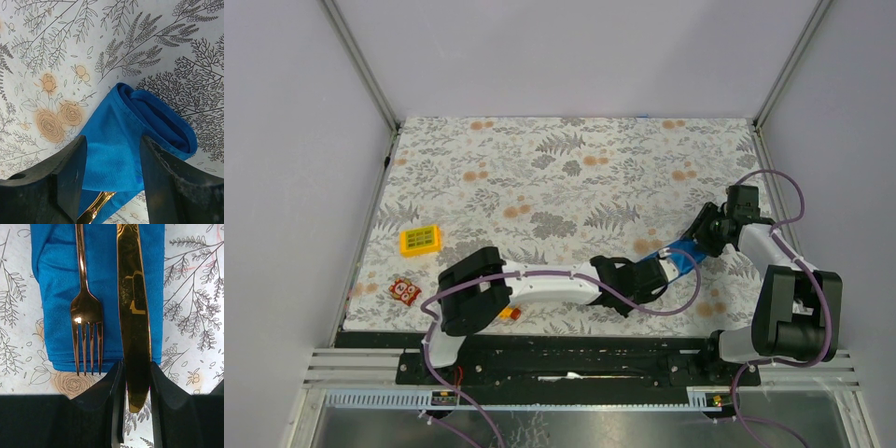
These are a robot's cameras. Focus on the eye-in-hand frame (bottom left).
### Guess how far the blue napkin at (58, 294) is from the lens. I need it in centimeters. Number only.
15.2

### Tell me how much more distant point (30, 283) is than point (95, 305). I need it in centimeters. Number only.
2.4

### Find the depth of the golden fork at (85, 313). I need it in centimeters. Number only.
15.0

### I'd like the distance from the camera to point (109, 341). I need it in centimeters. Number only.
15.7

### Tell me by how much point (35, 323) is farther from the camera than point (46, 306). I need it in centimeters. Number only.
2.7

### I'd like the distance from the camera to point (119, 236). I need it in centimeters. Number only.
11.8

